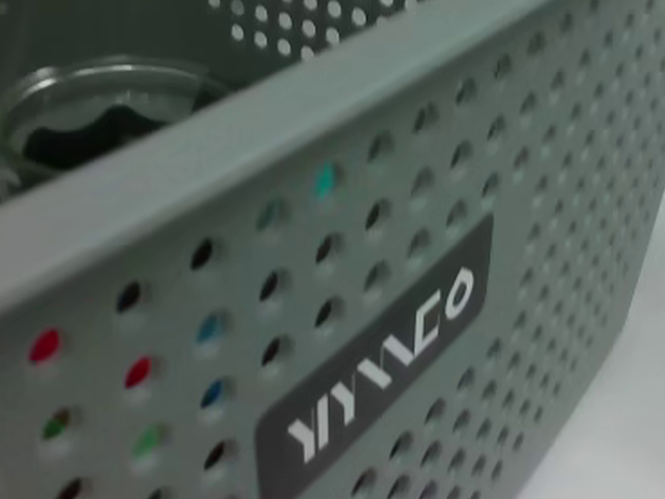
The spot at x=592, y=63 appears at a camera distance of 19 centimetres.
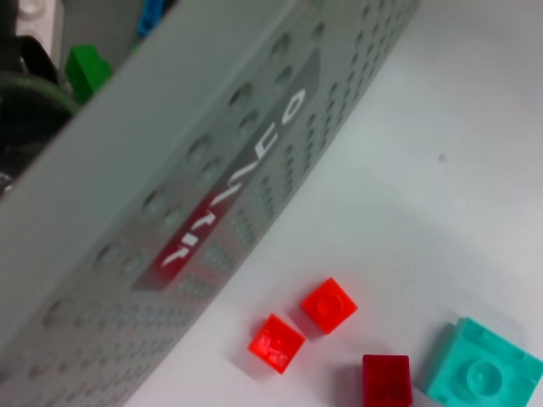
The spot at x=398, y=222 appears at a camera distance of 20 centimetres.
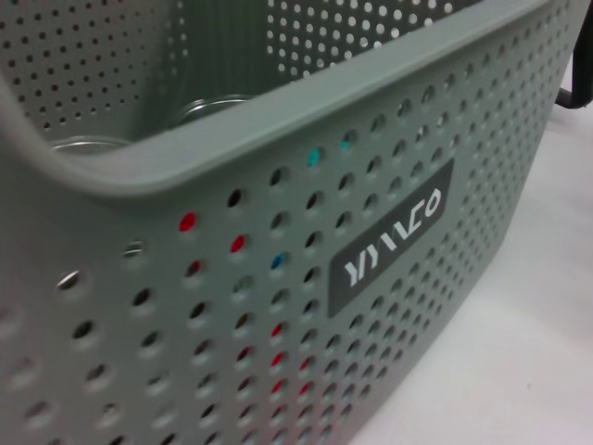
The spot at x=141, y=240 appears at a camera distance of 9 centimetres.
